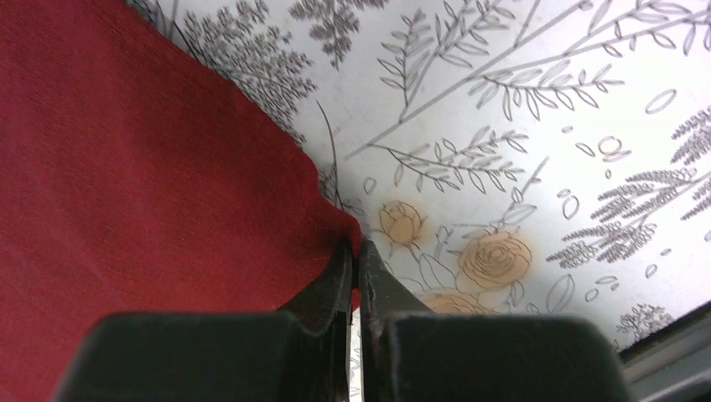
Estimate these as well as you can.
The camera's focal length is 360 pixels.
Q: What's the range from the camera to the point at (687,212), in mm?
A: 117
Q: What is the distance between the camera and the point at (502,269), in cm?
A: 14.3
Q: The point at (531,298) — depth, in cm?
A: 14.7
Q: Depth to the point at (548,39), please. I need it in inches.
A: 4.0
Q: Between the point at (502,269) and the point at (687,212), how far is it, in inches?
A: 2.4
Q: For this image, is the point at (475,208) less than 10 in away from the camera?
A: Yep.
